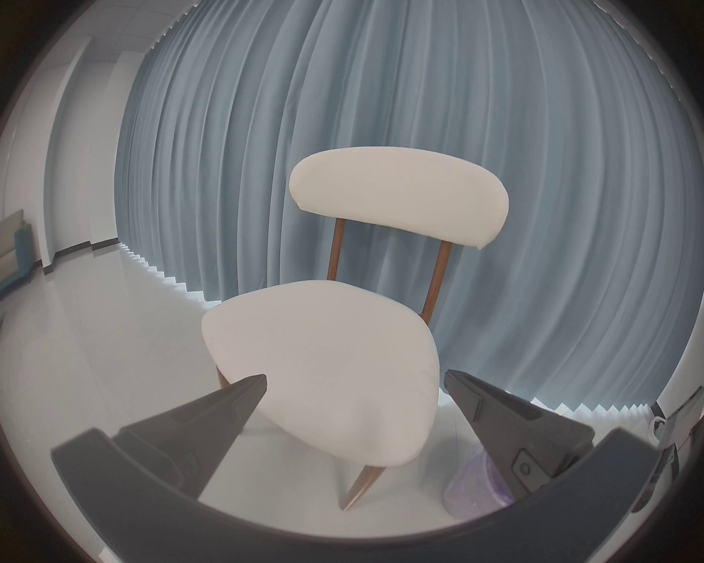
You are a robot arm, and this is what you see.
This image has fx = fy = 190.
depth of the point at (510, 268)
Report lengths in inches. about 18.3 in
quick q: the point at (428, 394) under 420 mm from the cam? yes
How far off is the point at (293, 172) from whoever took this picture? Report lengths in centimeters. about 39.0 cm
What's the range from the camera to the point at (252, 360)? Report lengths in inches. about 8.9 in
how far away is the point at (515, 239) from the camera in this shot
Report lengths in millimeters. about 427 mm
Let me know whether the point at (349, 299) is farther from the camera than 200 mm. yes
